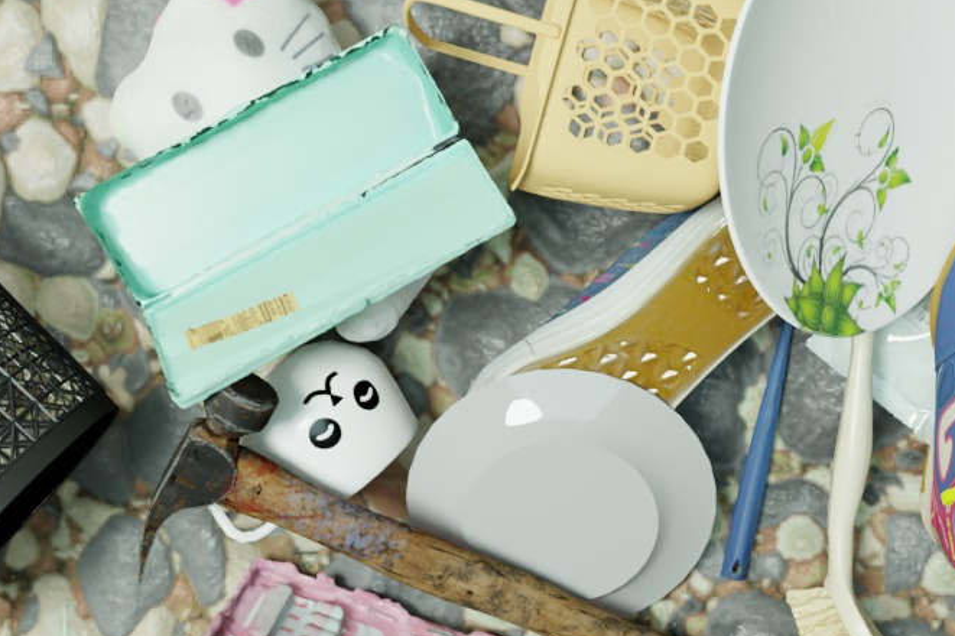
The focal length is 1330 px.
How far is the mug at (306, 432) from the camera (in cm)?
72.3
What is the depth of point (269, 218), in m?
0.635
